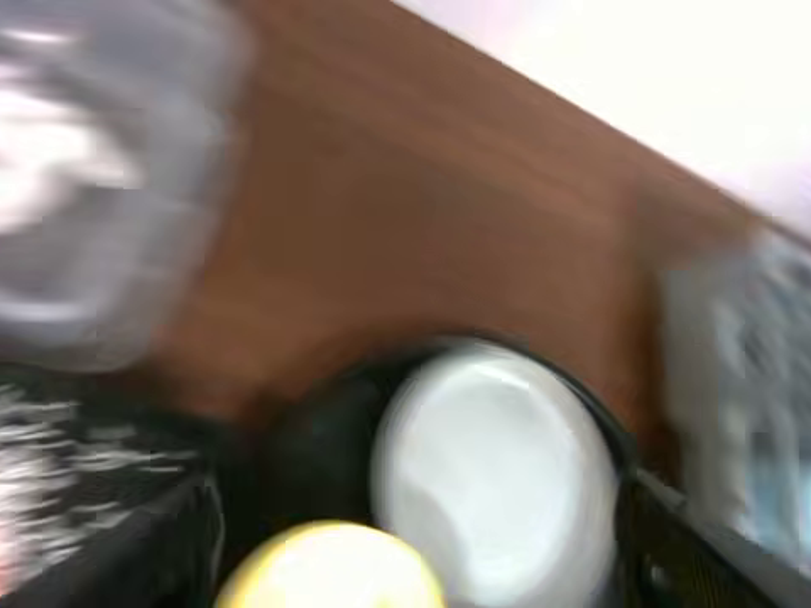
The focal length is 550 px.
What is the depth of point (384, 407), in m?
0.37
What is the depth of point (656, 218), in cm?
58.8
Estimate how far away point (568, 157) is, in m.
0.55
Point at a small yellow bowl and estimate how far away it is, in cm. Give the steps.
Position in the image: (332, 564)
Endpoints: (242, 564), (426, 564)
Size in the image = 426 - 242 = 184 px
Real size ≈ 10.0 cm
Distance = focal length * real size / size in the image = 550 * 10.0 / 184 = 29.9 cm
